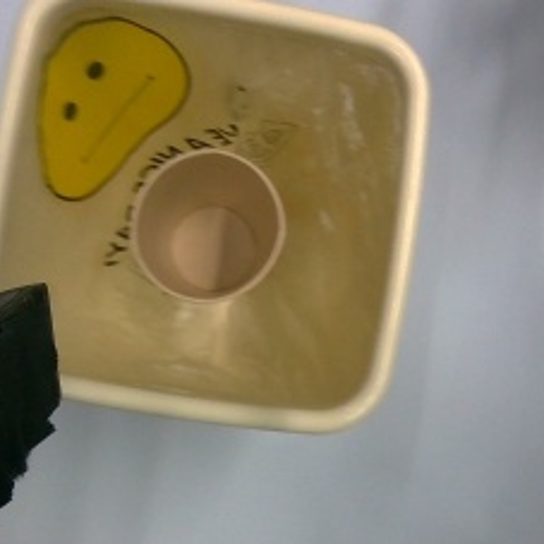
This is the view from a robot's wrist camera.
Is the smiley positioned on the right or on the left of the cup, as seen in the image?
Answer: left
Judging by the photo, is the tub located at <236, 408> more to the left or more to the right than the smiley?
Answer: right
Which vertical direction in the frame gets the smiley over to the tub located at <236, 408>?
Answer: down
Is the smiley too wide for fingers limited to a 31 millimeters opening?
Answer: yes
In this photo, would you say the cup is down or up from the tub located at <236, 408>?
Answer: up
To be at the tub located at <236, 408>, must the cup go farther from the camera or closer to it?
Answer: closer
